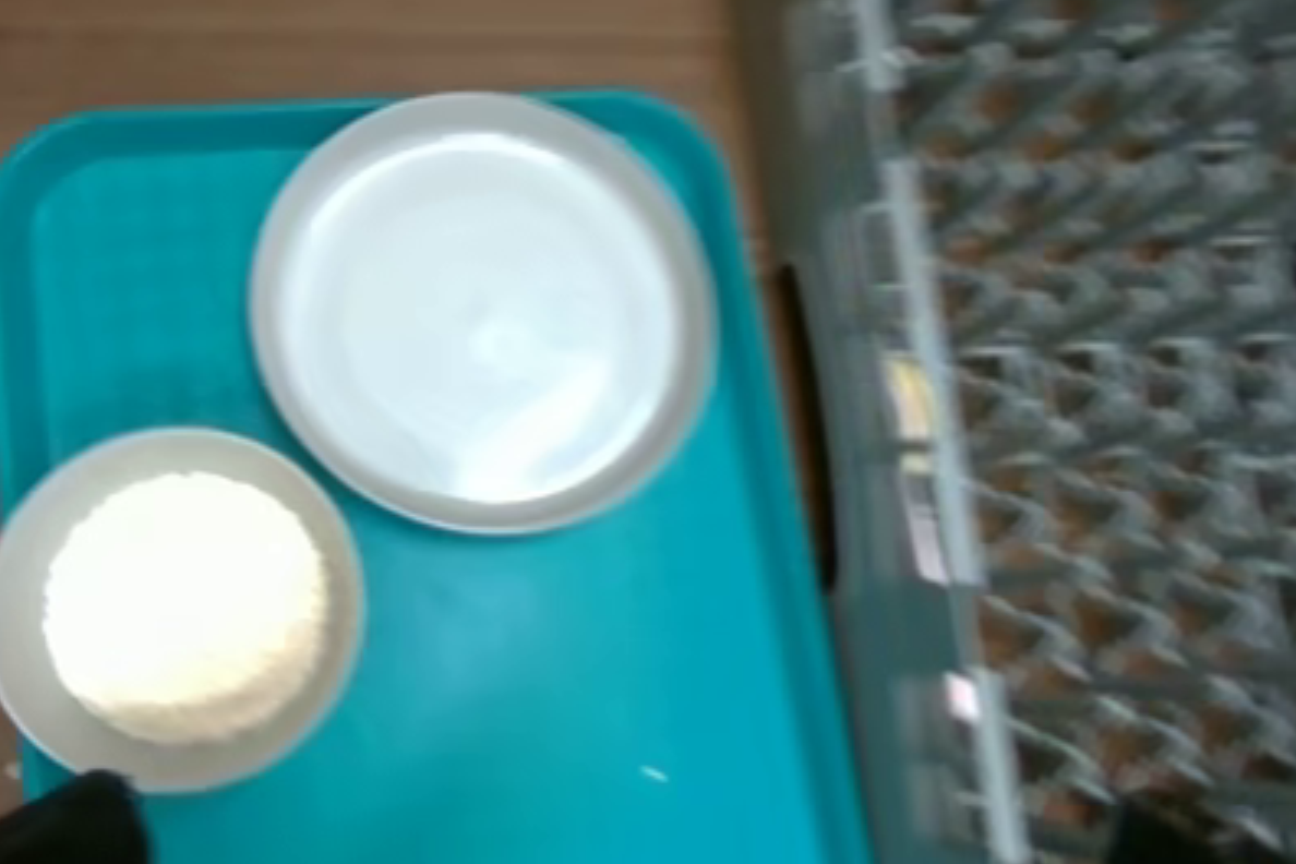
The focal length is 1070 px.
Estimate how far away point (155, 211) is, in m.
0.423
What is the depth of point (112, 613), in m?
0.379
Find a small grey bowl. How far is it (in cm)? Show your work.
Pixel: (171, 450)
Edges: (170, 430), (170, 790)
Span in pixels = 790 - 430 = 360 px
Real span ≈ 12.3 cm
Depth = focal length · real span / span in pixels = 1070 · 12.3 / 360 = 36.6 cm
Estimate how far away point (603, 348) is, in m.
0.456
